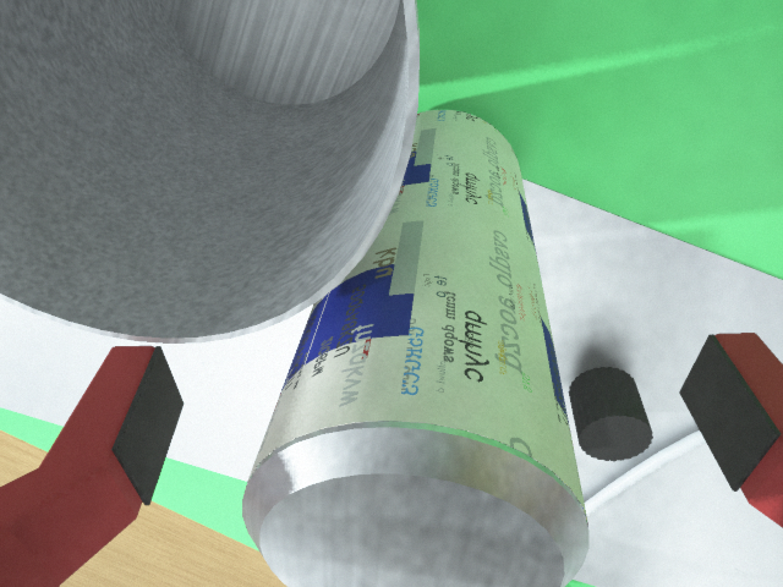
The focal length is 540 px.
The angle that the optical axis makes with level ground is 53 degrees.
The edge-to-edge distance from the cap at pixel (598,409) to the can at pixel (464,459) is 0.08 m.
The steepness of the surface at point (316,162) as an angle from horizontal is 83 degrees.
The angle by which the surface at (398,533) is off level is 0 degrees.
